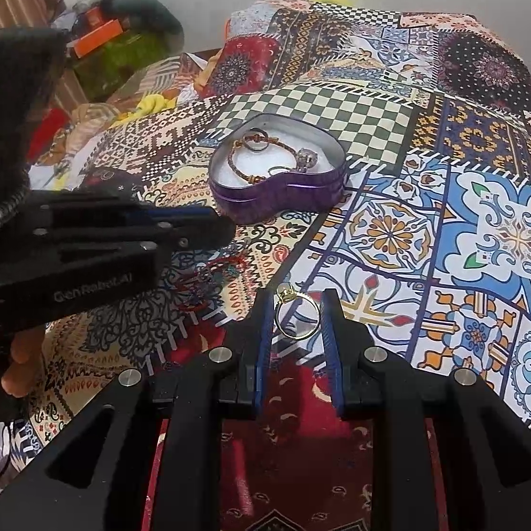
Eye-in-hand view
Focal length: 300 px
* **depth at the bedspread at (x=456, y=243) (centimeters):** 18
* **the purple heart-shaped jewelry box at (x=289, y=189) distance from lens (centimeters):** 20
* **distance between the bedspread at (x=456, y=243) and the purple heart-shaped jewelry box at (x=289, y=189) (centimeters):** 12
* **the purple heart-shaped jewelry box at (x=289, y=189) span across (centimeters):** 10
